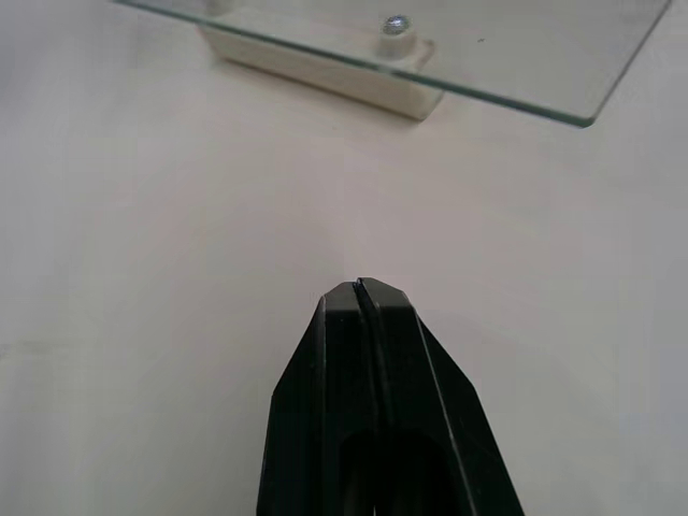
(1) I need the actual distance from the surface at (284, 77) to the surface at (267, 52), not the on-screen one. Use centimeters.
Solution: 1.3 centimeters
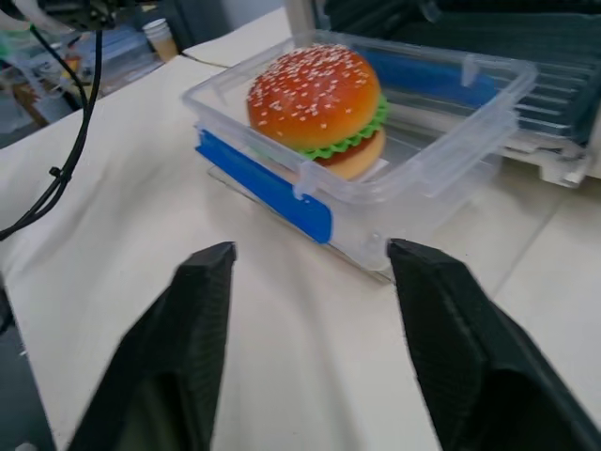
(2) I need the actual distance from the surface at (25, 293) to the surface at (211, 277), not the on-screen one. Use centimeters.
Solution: 32.3 centimeters
